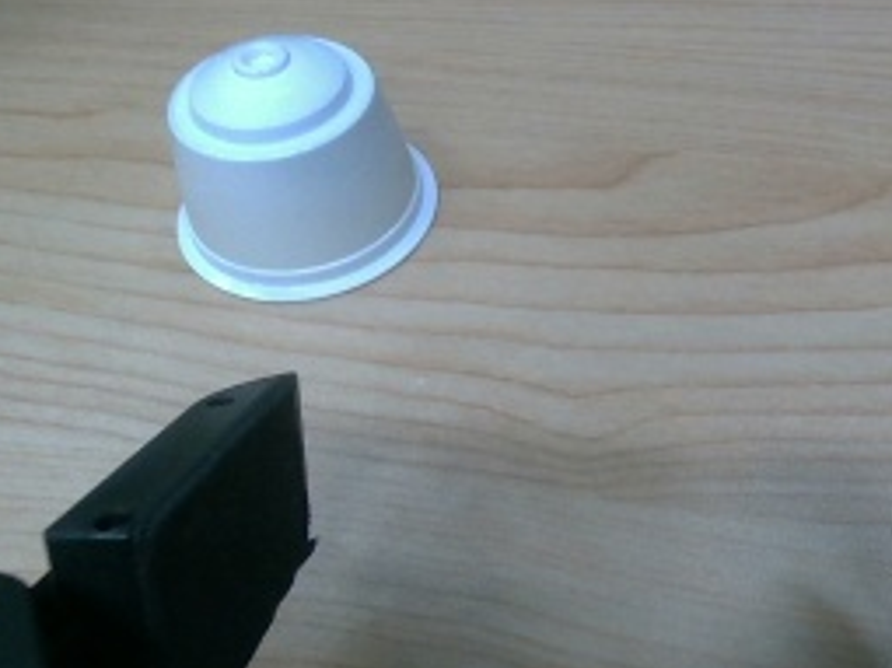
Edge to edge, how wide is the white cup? About 46 mm across.
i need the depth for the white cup 131 mm or so.
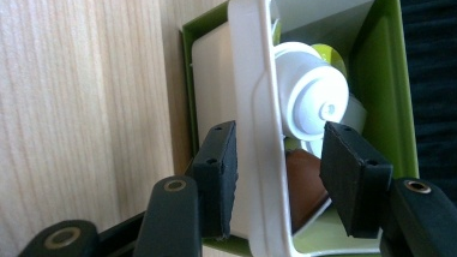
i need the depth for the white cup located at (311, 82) 99 mm or so.
